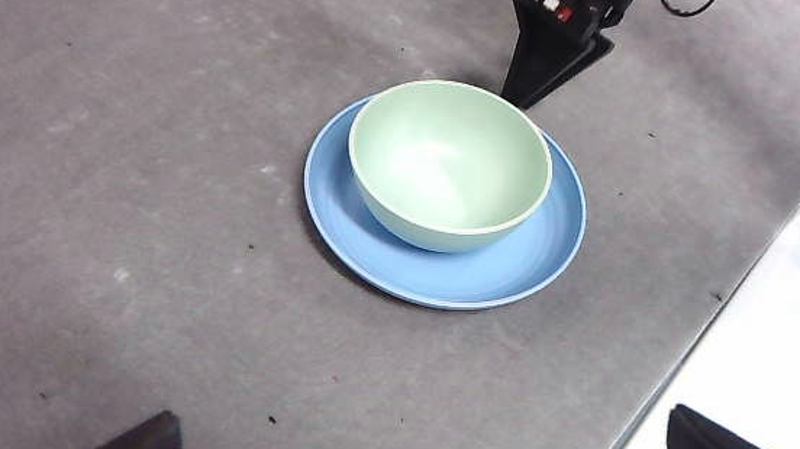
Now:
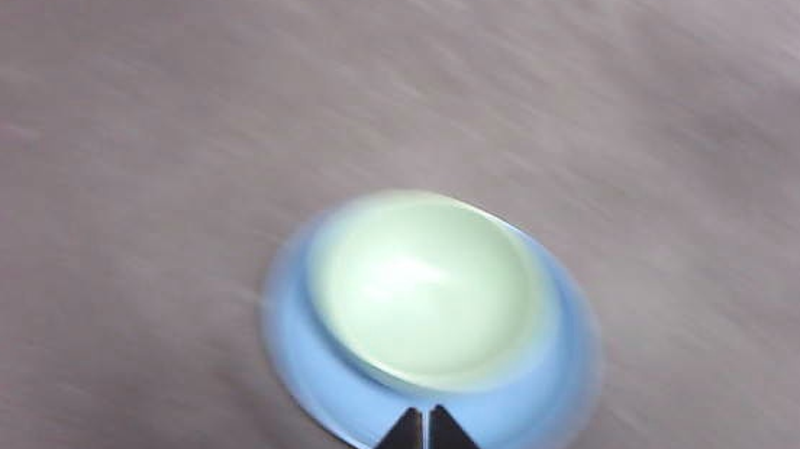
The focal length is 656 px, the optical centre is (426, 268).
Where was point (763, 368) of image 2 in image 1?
[636, 279]
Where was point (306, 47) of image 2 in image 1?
out of view
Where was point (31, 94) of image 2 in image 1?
out of view
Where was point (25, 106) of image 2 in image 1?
out of view
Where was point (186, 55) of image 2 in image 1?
[15, 17]
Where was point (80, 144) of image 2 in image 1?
out of view
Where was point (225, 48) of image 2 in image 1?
[59, 5]
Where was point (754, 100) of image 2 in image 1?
hidden
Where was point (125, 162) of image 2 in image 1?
out of view
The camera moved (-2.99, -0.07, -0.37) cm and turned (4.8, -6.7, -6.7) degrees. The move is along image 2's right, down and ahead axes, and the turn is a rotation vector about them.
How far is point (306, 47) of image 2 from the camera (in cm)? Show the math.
In image 1: out of view, so can't triangulate
Estimated depth: about 60.9 cm
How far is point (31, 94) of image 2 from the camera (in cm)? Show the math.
In image 1: out of view, so can't triangulate
Estimated depth: about 52.4 cm
